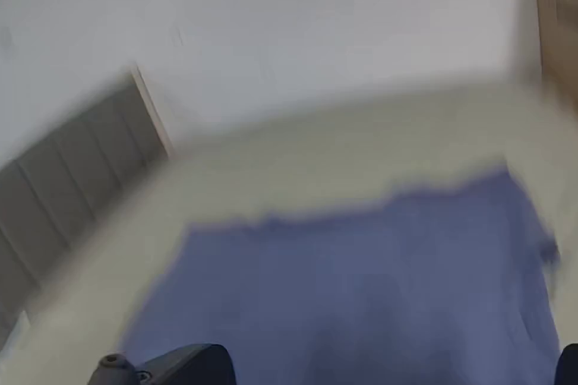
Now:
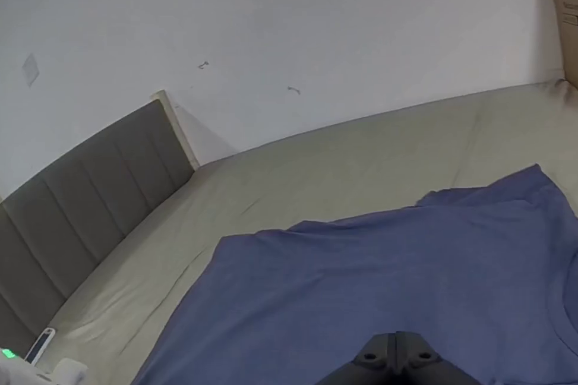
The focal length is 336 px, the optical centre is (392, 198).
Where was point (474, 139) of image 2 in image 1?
[445, 127]
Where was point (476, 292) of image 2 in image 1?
[434, 291]
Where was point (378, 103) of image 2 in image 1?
[350, 82]
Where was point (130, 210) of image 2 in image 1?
[100, 189]
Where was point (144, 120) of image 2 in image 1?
[115, 97]
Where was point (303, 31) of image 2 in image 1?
[277, 7]
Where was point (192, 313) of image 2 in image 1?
[159, 302]
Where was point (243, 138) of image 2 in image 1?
[214, 114]
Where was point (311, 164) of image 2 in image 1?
[280, 145]
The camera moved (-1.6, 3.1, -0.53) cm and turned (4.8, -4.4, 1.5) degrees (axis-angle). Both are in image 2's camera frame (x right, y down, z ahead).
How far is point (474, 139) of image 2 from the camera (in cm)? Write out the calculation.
Match in image 1: (445, 127)
Lens distortion: small
Without the rotation = (445, 127) rotated by (-4.8, 4.4, -1.5) degrees = (469, 153)
Shift in y = 153 − 139 = 14 px
Pixels from centre = 153 − 198 = -45 px
Depth = (focal length × move down − pixels from centre × move ahead) ÷ shift = (336 × 3.1 − (-45) × (-0.53)) ÷ 14 = (1041.6 − 23.85) ÷ 14 = 1017.75 ÷ 14 = 72.7 cm
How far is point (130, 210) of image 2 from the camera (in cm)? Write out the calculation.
Match in image 1: (100, 189)
Lens distortion: too large to triangulate
Estimated depth ≈ 96.3 cm
